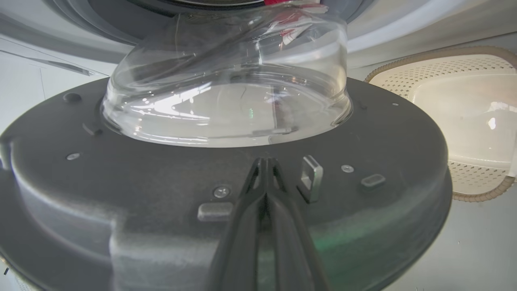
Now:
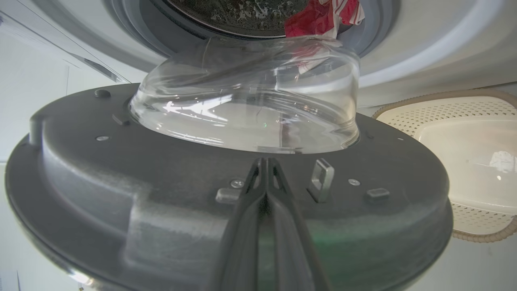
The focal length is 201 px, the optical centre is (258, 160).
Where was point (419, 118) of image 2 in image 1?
[413, 76]
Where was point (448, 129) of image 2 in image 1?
[443, 85]
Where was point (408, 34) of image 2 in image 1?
out of view
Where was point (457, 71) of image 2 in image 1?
[453, 27]
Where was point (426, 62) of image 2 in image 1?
[420, 19]
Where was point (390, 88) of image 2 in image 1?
[382, 49]
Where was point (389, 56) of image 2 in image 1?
[381, 15]
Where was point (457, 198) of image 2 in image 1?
[451, 156]
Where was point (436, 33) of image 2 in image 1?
out of view
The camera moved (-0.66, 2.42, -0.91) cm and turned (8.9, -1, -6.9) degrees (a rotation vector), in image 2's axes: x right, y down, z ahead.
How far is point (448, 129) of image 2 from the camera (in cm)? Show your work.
In image 1: (443, 85)
Lens distortion: too large to triangulate
Estimated depth ~ 43.3 cm
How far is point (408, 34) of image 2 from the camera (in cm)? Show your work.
In image 1: out of view, so can't triangulate
Estimated depth ~ 23.4 cm
